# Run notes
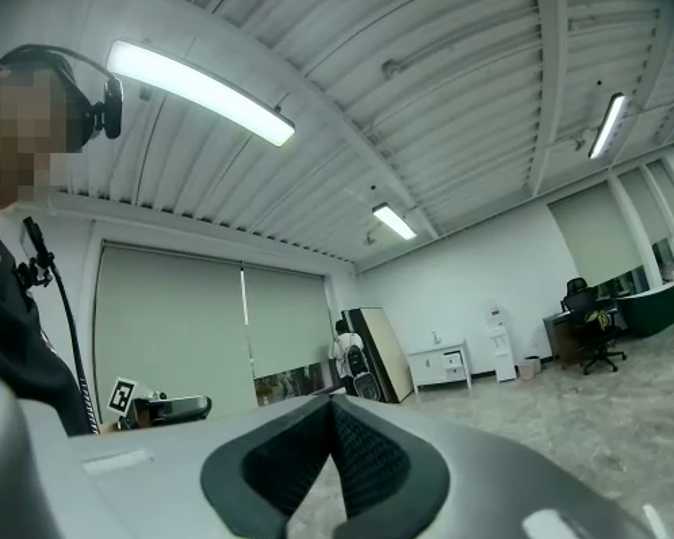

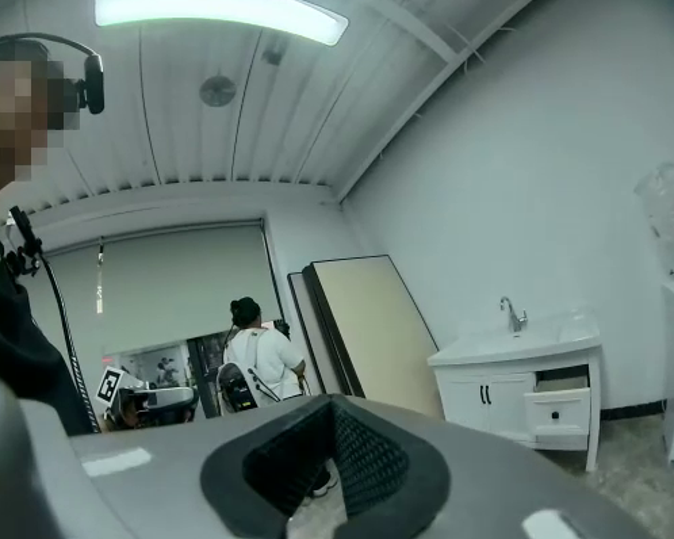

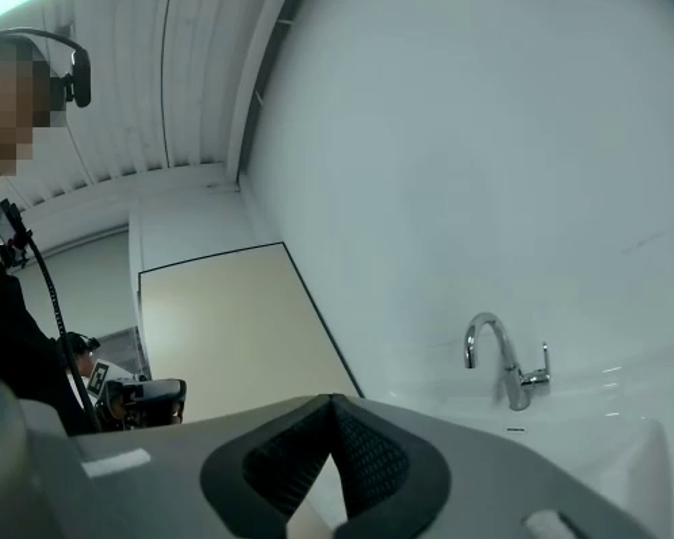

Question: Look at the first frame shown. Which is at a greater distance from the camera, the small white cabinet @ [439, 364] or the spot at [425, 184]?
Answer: the small white cabinet @ [439, 364]

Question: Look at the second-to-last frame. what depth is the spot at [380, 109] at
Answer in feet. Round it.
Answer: 6 feet

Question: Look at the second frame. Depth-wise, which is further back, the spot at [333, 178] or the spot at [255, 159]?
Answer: the spot at [333, 178]

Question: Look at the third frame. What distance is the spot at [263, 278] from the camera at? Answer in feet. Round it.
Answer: 4 feet

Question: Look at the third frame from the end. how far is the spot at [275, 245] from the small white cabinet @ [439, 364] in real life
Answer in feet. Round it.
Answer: 11 feet

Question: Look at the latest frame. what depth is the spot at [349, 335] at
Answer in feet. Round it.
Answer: 3 feet

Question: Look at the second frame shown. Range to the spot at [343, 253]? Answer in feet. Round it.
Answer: 8 feet

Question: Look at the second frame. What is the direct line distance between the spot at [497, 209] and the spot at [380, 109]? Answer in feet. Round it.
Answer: 5 feet

